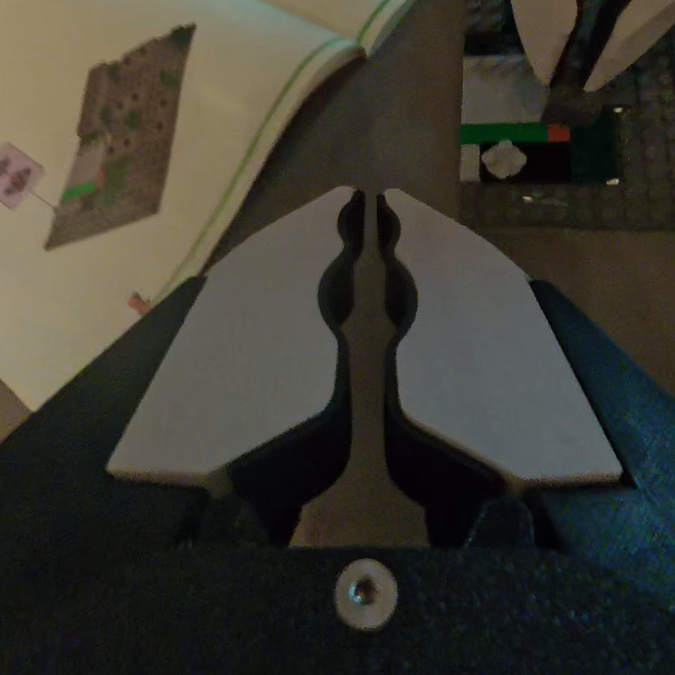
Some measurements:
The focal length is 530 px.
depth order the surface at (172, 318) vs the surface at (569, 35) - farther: surface at (569, 35)
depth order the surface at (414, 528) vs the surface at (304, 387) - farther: surface at (414, 528)
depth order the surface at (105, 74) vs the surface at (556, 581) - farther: surface at (105, 74)
